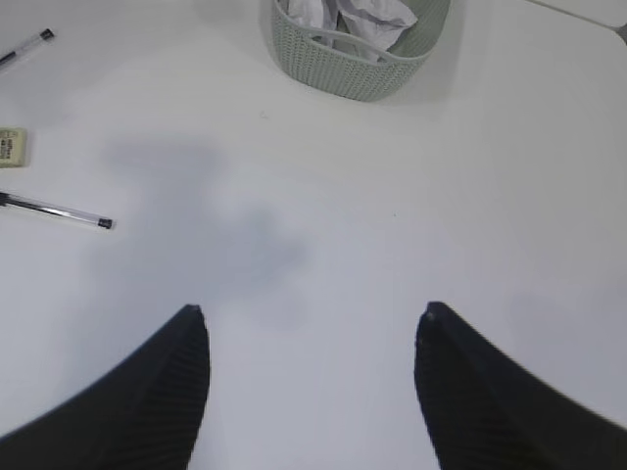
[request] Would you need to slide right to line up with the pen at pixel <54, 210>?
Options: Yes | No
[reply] No
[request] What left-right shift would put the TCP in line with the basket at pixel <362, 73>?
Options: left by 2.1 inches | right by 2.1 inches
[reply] right by 2.1 inches
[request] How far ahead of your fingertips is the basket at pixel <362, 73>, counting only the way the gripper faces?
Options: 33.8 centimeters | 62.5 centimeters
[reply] 33.8 centimeters
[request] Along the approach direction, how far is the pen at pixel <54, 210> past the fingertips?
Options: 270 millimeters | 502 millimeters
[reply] 270 millimeters
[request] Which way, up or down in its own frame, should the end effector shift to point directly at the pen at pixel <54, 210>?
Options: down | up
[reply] down
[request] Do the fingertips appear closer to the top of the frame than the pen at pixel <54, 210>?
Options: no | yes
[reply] no
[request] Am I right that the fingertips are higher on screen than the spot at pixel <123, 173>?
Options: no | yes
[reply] no
